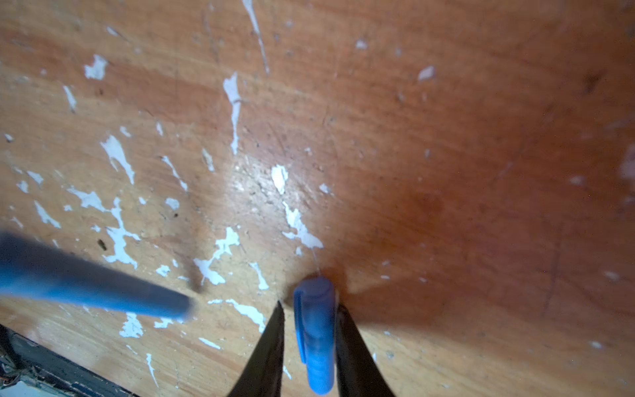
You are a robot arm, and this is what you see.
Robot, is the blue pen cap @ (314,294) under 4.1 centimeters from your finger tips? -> Yes.
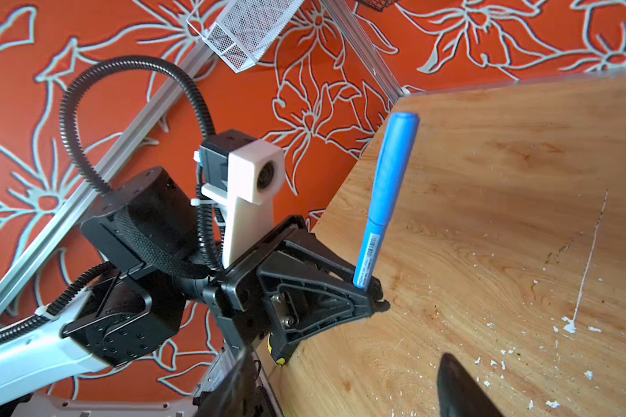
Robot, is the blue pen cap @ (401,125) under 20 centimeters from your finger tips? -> Yes.
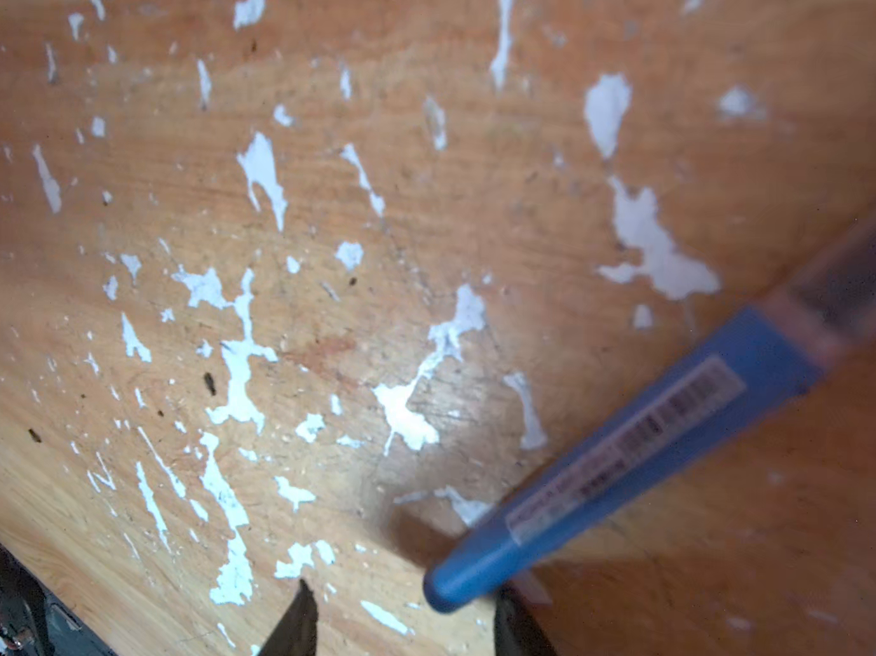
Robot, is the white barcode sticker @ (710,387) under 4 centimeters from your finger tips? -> No.
